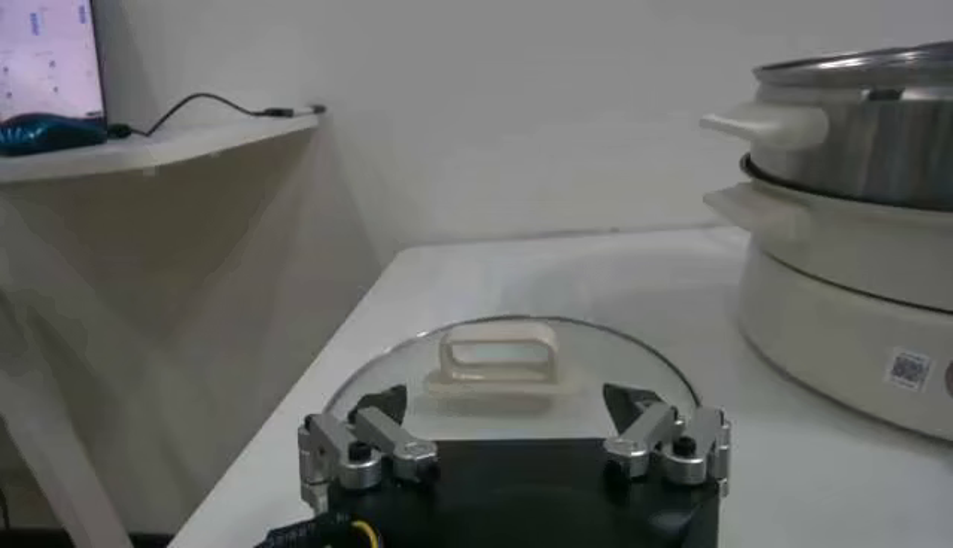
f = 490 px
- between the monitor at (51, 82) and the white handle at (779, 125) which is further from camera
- The monitor
